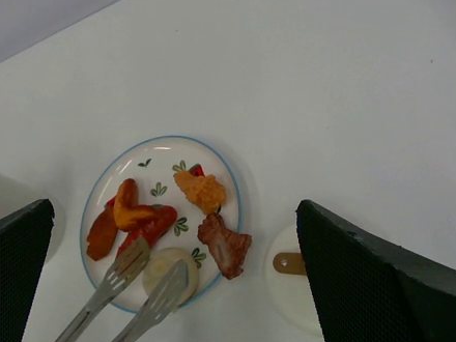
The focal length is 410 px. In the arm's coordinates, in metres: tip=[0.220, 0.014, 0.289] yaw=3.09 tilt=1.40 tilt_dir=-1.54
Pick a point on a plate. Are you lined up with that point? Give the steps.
Plate: at (161, 144)
Going straight down, the gripper lands at: (308, 305)
Gap right in the picture ≈ -0.148 m
Gap up in the picture ≈ 0.198 m
Picture right, in the arm's axes = (cos(yaw), sin(yaw)) = (cos(3.09), sin(3.09)) = (-0.999, 0.052)
Picture up, in the arm's axes = (-sin(yaw), cos(yaw)) = (-0.052, -0.999)
Move = gap right × picture right + gap up × picture up = -0.148 × (-0.999, 0.052) + 0.198 × (-0.052, -0.999) = (0.138, -0.205) m
New position = tip + move = (0.220, 0.014) + (0.138, -0.205) = (0.358, -0.191) m
Length of the move = √(0.138² + (-0.205)²) = 0.247 m
Lined up (within 0.02 m)? 0.247 ≥ 0.02, so no
